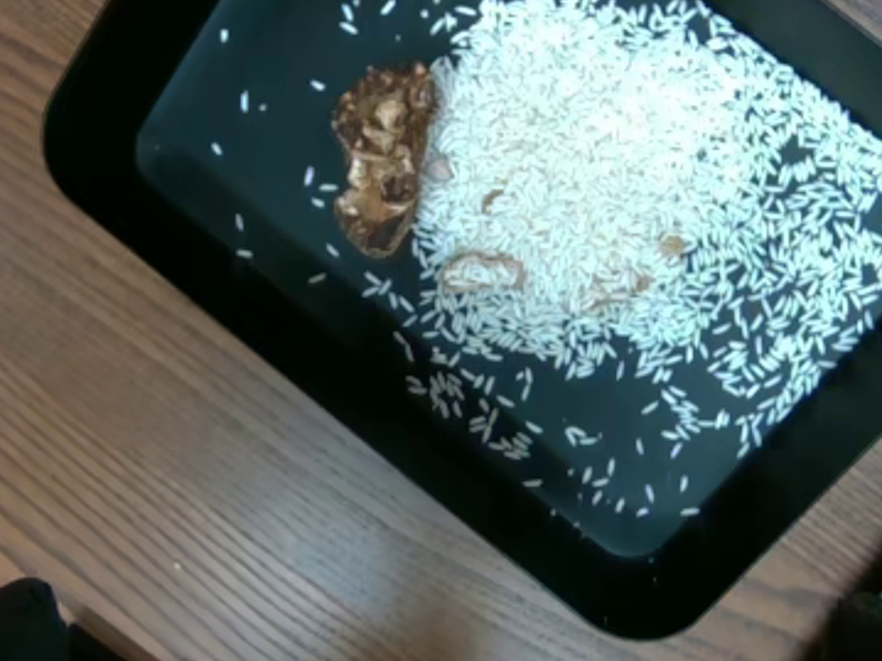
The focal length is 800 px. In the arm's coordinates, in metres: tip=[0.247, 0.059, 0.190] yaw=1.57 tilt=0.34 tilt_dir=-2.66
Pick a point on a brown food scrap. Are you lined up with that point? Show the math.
Brown food scrap: at (386, 106)
Where the gripper would land: (533, 359)
Error right in the image ≈ -0.047 m
Error up in the image ≈ 0.083 m
Image right, in the arm's axes = (cos(yaw), sin(yaw)) = (cos(1.57), sin(1.57)) = (0.001, 1.000)
Image up, in the arm's axes = (-sin(yaw), cos(yaw)) = (-1.000, 0.001)
Move = error right · image right + error up · image up = -0.047 · (0.001, 1.000) + 0.083 · (-1.000, 0.001) = (-0.083, -0.047) m
Target = tip + move = (0.247, 0.059) + (-0.083, -0.047) = (0.164, 0.012) m
Distance to move = √((-0.083)² + (-0.047)²) = 0.095 m
Lined up (within 0.02 m)? 0.095 ≥ 0.02, so no
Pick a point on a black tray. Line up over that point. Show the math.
Black tray: at (637, 571)
Where the gripper would land: (533, 359)
Error right in the image ≈ 0.040 m
Error up in the image ≈ -0.076 m
Image right, in the arm's axes = (cos(yaw), sin(yaw)) = (cos(1.57), sin(1.57)) = (0.001, 1.000)
Image up, in the arm's axes = (-sin(yaw), cos(yaw)) = (-1.000, 0.001)
Move = error right · image right + error up · image up = 0.040 · (0.001, 1.000) + (-0.076) · (-1.000, 0.001) = (0.076, 0.040) m
Target = tip + move = (0.247, 0.059) + (0.076, 0.040) = (0.323, 0.099) m
Distance to move = √(0.076² + 0.040²) = 0.086 m
Lined up already (within 0.02 m)? 0.086 ≥ 0.02, so no
